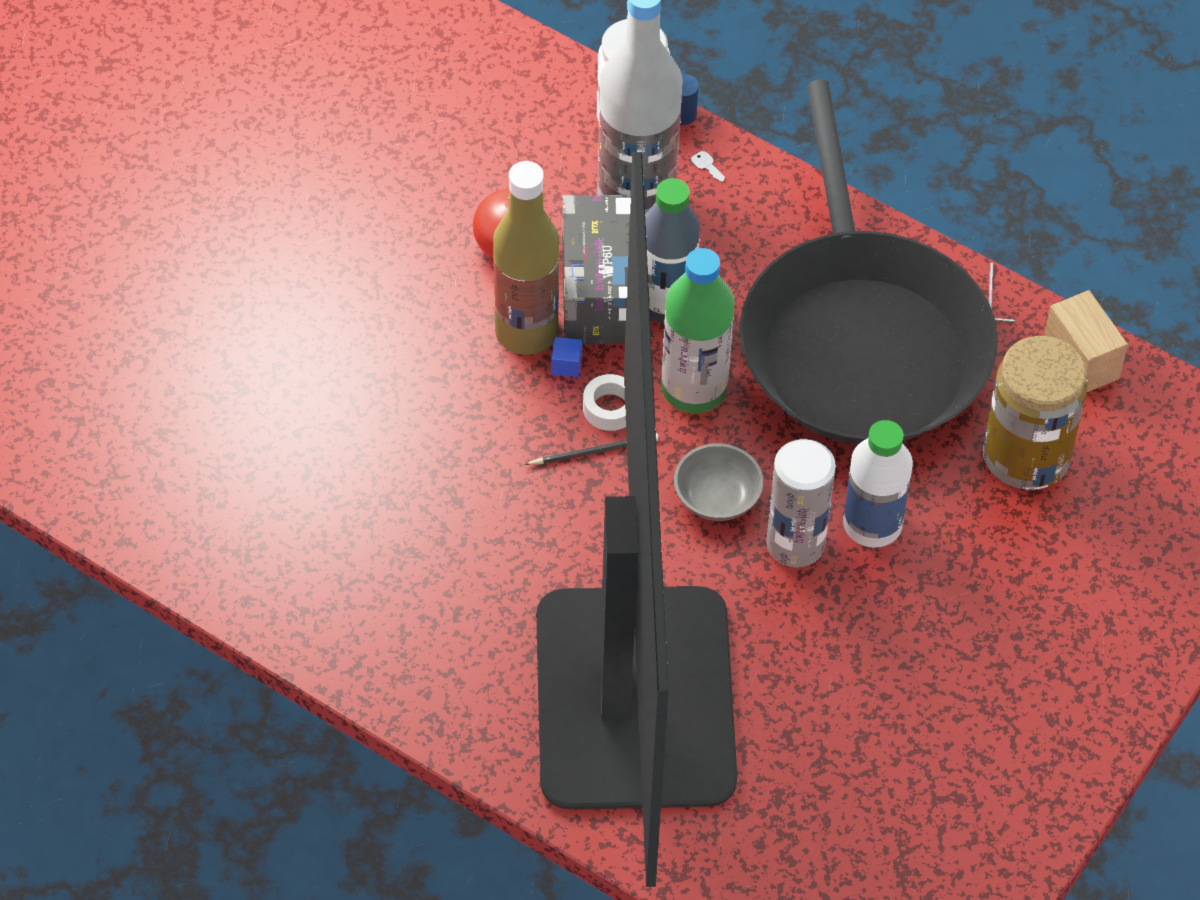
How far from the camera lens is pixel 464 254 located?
3267 millimetres

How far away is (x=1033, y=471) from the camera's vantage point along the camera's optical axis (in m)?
3.093

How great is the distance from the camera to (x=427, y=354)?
10.497 feet

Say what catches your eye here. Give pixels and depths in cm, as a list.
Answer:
- box (595, 267): 316.9 cm
- pan (865, 321): 322.4 cm

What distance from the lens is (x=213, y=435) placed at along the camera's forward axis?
3.144 m

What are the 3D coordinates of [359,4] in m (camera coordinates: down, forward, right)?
(-0.449, 3.443, -0.243)

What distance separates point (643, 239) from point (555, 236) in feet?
1.271

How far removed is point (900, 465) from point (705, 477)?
0.207 m

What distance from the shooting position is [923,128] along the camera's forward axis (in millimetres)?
4407

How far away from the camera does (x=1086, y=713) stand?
2993mm

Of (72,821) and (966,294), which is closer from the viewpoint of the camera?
(966,294)

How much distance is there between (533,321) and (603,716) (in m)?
0.407

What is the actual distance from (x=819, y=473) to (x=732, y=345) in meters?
0.278

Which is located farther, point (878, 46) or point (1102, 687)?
point (878, 46)

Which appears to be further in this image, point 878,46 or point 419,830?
point 878,46

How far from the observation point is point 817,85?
3296 mm

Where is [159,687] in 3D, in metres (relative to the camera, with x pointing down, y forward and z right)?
(0.273, 3.920, -0.506)

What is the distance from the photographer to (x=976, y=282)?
3.258 metres
